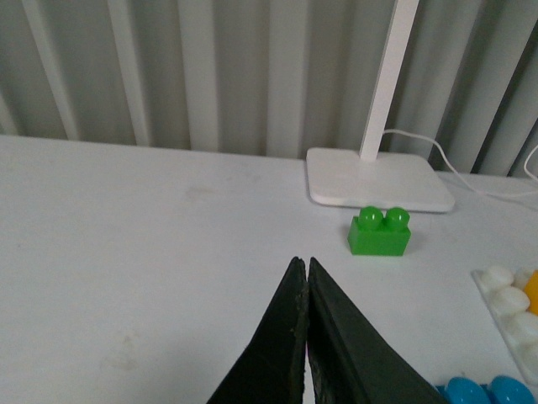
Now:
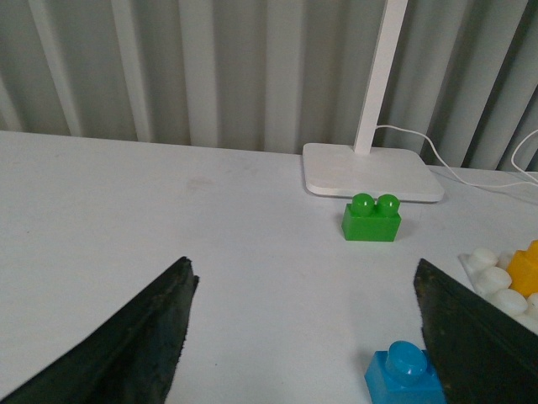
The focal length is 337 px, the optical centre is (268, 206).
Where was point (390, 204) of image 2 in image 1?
[399, 217]
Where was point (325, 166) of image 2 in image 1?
[330, 173]
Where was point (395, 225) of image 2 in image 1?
[404, 240]
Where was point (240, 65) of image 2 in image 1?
[242, 66]
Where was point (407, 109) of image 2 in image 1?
[415, 112]
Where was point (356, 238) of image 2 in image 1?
[363, 253]
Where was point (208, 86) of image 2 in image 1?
[208, 88]
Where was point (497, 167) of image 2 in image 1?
[509, 173]
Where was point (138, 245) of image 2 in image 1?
[134, 260]
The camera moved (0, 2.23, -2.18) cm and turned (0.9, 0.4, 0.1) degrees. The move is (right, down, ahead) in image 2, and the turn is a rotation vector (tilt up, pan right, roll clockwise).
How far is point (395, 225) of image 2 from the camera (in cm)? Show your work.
Match in image 1: (404, 240)
Lens distortion: small
With the camera's turn undone = (404, 240) rotated by (-0.9, -0.4, -0.1) degrees = (402, 245)
Disparity in y = 245 - 225 = 20 px
Pixels from centre = 245 - 206 = 39 px
Depth = (focal length · move down - pixels from centre · move ahead) / disparity = (337 · 2.23 - 39 · (-2.18)) / 20 = (751.51 - (-85.02)) / 20 = 836.53 / 20 = 41.8 cm
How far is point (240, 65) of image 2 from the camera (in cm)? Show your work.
Match in image 1: (242, 66)
Lens distortion: small
With the camera's turn undone = (242, 66) rotated by (-0.9, -0.4, -0.1) degrees = (240, 72)
Disparity in y = 72 - 65 = 7 px, too small to triangulate
Depth ≈ 62.7 cm
